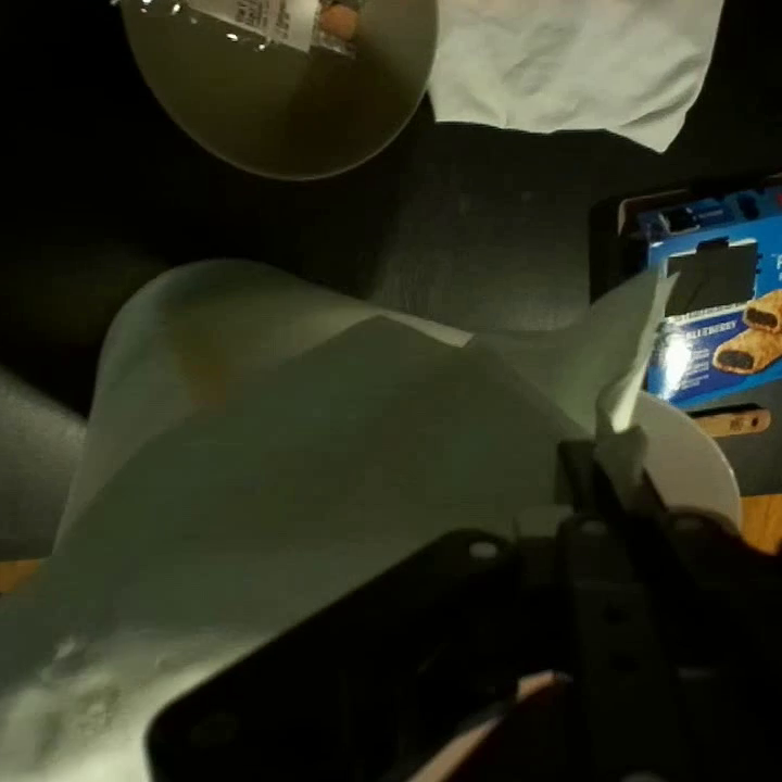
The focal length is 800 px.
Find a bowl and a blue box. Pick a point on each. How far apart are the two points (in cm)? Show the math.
Bowl: pixel (290, 112), depth ≈ 45.2 cm
Blue box: pixel (748, 246), depth ≈ 63.5 cm
Difference in the image plane ≈ 32.9 cm
Depth difference = 63.5 − 45.2 = 18.3 cm
Total distance = √(difference in the image plane² + depth difference²) = √(32.9² + 18.3²) = 37.6 cm
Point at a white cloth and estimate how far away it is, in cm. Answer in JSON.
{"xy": [551, 66], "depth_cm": 53.3}
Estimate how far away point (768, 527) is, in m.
2.116
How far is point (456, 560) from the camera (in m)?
0.117
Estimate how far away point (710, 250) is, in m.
0.620
